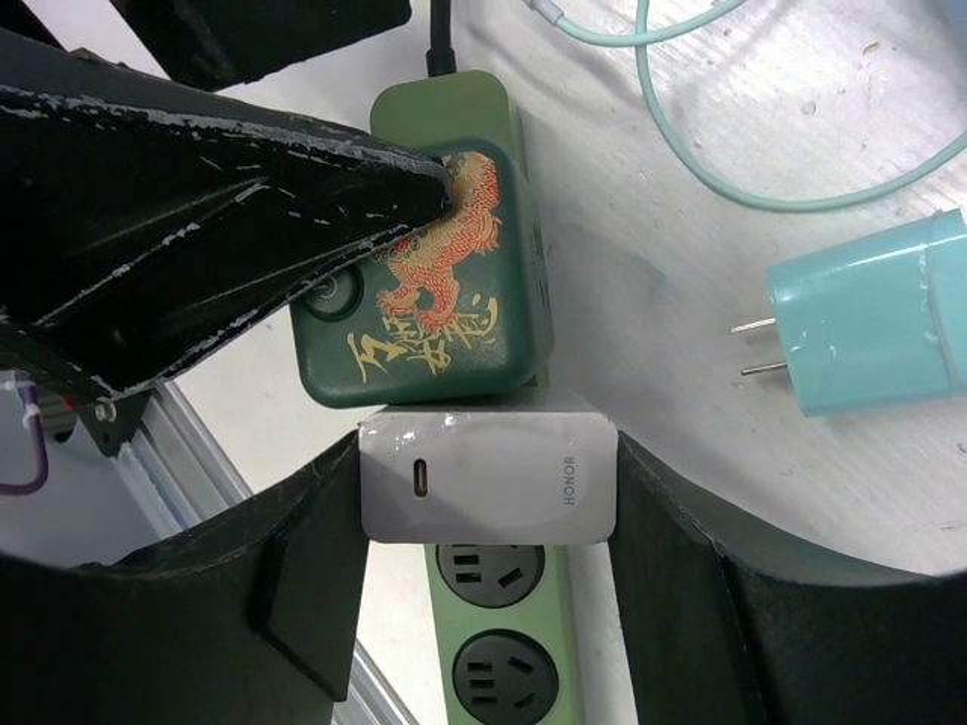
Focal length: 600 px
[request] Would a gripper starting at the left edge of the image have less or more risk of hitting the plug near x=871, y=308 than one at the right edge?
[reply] less
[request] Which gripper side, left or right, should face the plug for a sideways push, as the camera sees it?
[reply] right
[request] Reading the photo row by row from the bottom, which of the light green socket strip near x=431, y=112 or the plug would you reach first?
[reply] the plug
